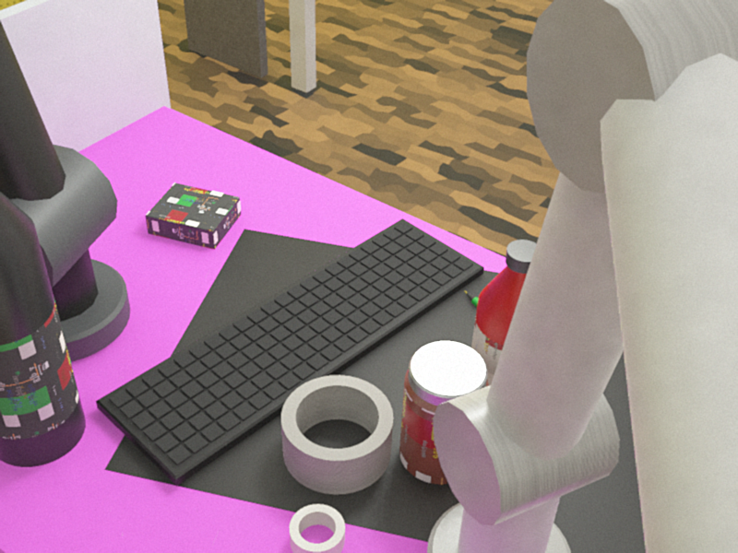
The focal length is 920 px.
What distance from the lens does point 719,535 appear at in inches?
9.86

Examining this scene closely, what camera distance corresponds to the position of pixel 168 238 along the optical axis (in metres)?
1.106

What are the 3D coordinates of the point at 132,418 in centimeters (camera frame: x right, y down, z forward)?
(-22.3, 13.5, 86.7)

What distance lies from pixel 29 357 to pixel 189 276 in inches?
12.02

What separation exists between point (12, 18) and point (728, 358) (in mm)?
1014

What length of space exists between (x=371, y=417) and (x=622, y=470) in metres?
0.239

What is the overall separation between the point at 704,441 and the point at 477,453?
1.157ft

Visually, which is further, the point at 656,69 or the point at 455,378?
the point at 455,378

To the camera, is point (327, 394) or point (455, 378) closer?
point (455, 378)

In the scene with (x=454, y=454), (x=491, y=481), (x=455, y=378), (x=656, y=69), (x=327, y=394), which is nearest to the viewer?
(x=656, y=69)

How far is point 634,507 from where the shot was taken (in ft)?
2.707

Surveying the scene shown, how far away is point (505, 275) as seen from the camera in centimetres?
79.1

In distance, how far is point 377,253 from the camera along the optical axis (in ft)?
3.499

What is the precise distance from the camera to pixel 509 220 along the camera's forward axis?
2.686 meters

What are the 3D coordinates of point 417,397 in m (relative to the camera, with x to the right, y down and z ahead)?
(0.041, 0.103, 0.781)

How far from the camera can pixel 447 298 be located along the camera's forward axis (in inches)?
40.63

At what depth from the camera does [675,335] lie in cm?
29.8

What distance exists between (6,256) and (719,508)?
1.937ft

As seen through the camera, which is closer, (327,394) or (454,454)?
(454,454)

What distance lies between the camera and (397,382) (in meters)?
0.935

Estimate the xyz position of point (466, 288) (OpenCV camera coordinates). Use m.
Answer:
(0.111, 0.013, 1.050)

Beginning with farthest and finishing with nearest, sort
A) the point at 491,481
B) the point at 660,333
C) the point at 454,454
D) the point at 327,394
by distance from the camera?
the point at 327,394, the point at 454,454, the point at 491,481, the point at 660,333

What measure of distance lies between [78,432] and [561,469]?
1.547 ft
